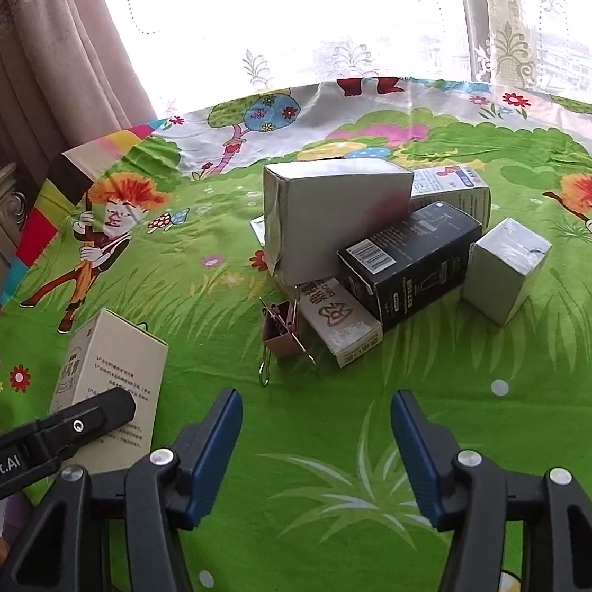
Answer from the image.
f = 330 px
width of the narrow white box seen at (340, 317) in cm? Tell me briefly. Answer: Best guess: 3.0 centimetres.
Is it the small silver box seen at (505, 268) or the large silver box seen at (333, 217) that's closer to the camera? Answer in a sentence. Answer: The nearer one is the small silver box.
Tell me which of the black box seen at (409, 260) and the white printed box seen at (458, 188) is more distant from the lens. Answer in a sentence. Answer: The white printed box sits farther back.
